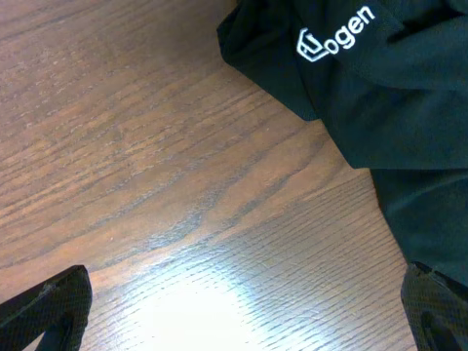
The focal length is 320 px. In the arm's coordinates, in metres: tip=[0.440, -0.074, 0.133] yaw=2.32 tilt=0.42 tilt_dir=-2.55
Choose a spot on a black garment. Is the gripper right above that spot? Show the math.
Black garment: pixel (442, 116)
Spot straight below the gripper: (230, 218)
Error right in the picture ≈ 0.138 m
Error up in the picture ≈ 0.072 m
Picture right, in the arm's axes = (cos(yaw), sin(yaw)) = (cos(2.32), sin(2.32)) = (-0.681, 0.732)
Picture up, in the arm's axes = (-sin(yaw), cos(yaw)) = (-0.732, -0.681)
Move = error right × picture right + error up × picture up = 0.138 × (-0.681, 0.732) + 0.072 × (-0.732, -0.681) = (-0.147, 0.052) m
New position = tip + move = (0.440, -0.074) + (-0.147, 0.052) = (0.293, -0.022) m
Distance to move = √((-0.147)² + 0.052²) = 0.156 m
Lined up (within 0.02 m)? 0.156 ≥ 0.02, so no
